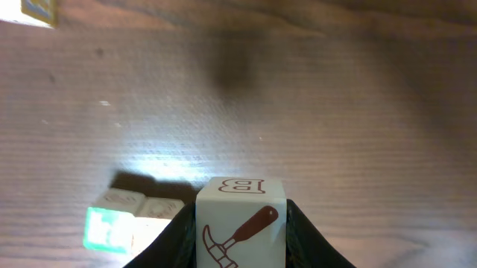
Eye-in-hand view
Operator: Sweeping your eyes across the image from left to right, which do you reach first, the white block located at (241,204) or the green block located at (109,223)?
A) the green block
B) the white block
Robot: A) the green block
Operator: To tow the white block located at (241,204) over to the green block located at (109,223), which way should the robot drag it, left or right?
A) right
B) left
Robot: B) left
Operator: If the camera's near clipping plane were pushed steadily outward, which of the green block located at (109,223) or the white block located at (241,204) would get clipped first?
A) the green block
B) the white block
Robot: B) the white block
